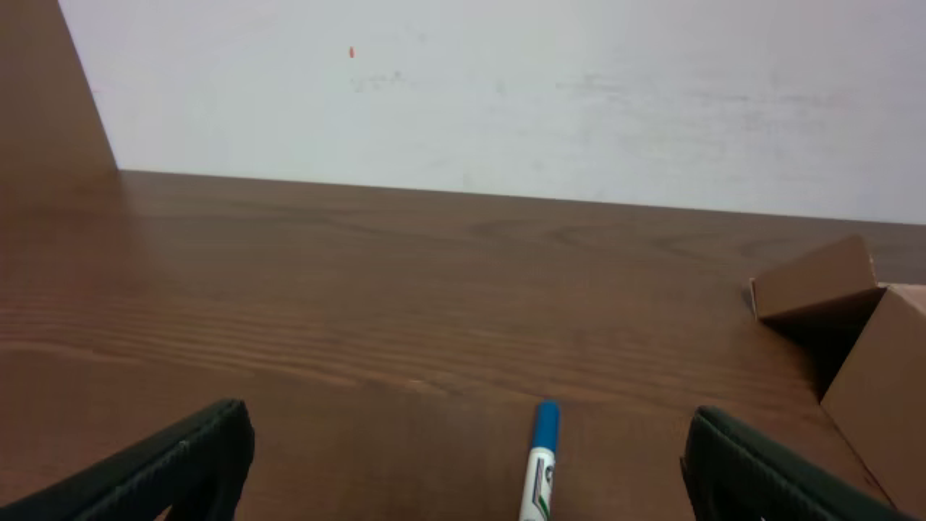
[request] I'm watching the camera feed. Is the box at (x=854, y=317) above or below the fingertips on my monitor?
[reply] above
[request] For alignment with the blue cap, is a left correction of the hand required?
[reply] no
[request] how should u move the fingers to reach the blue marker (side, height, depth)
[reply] 4.3 centimeters to the right, 14.6 centimeters down, 12.0 centimeters forward
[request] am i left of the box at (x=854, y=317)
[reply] yes
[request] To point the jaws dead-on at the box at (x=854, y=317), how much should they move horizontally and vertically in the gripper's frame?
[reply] 27.4 centimeters to the right, 10.8 centimeters down
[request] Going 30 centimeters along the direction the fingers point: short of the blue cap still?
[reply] no
